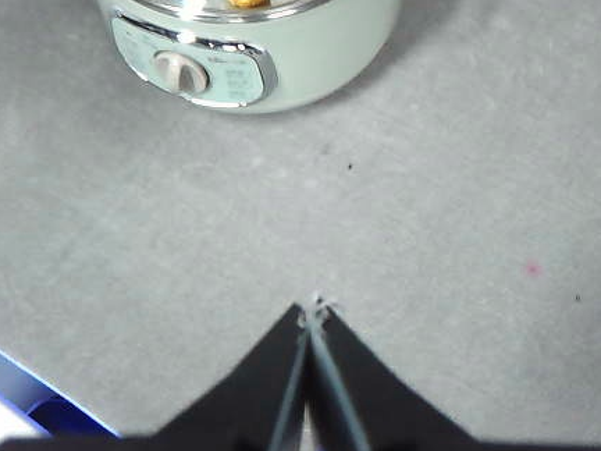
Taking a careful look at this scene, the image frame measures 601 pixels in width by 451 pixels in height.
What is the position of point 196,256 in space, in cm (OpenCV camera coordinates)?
(-7.8, 2.3, 47.6)

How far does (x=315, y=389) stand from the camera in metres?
0.114

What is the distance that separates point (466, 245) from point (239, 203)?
176 mm

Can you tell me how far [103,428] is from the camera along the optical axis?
0.445 meters

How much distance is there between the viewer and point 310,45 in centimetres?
41.5

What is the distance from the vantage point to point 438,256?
0.469 meters

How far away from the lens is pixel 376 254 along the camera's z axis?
1.547ft

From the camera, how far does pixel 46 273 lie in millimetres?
475

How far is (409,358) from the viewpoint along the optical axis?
1.466ft

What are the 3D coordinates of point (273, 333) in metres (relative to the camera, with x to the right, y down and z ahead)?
(-0.005, 0.019, 0.113)

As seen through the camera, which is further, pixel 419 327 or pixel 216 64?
pixel 419 327

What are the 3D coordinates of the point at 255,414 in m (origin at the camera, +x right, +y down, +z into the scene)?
(-0.006, 0.025, 0.086)

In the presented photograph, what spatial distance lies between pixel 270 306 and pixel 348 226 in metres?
0.085

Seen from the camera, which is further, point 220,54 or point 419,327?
point 419,327

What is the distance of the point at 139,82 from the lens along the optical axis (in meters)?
0.526

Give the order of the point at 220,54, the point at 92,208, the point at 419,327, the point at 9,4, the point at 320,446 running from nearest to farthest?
1. the point at 320,446
2. the point at 220,54
3. the point at 419,327
4. the point at 92,208
5. the point at 9,4

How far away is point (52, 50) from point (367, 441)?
1.762 ft

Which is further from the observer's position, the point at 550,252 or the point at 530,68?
the point at 530,68

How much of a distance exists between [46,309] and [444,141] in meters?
0.328

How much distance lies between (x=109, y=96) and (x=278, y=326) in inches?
17.79

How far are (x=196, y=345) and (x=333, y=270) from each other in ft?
0.368

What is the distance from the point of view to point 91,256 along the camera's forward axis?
478 mm

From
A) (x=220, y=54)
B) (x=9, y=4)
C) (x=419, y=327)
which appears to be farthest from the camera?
(x=9, y=4)
